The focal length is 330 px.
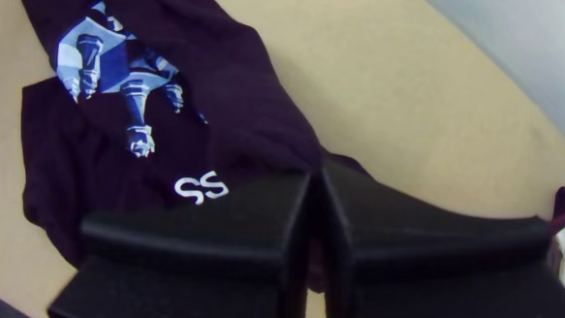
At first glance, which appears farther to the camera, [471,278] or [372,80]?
[372,80]

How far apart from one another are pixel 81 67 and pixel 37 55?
95 mm

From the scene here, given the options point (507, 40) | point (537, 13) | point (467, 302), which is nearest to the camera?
point (467, 302)

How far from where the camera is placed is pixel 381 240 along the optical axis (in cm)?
4.3

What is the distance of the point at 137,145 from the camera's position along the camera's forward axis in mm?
287

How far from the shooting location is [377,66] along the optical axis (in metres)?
0.356

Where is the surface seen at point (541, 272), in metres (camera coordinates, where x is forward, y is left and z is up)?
(0.037, -0.038, -0.020)

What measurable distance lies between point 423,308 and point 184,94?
11.68 inches

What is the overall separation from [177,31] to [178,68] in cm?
3.8

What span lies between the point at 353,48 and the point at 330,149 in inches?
4.83

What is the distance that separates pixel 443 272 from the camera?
40 mm

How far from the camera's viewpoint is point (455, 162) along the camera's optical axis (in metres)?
0.338

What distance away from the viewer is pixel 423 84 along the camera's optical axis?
14.02 inches

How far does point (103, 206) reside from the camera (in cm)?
27.5

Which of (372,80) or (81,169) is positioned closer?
(81,169)

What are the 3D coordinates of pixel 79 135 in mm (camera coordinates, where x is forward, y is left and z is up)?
(284, 199, 12)

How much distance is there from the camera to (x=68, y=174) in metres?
0.266

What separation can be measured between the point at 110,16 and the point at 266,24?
181 mm

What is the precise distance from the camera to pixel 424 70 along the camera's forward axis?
1.185ft

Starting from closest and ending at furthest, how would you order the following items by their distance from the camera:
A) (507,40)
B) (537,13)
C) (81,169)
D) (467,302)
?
(467,302) < (81,169) < (537,13) < (507,40)

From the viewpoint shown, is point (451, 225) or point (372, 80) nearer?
point (451, 225)

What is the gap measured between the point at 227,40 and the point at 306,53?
0.097 metres

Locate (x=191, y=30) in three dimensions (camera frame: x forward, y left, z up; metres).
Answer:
(0.299, 0.092, 0.121)
